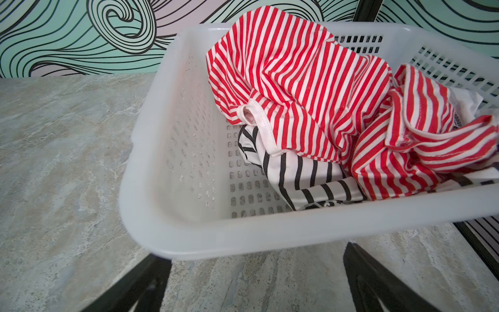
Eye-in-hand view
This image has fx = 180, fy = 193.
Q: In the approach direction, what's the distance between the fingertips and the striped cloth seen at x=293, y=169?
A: about 9.0 centimeters
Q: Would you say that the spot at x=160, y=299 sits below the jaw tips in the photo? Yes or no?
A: yes
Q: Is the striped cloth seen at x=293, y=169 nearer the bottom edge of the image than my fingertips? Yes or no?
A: no
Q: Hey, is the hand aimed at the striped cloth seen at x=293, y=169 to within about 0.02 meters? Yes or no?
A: no
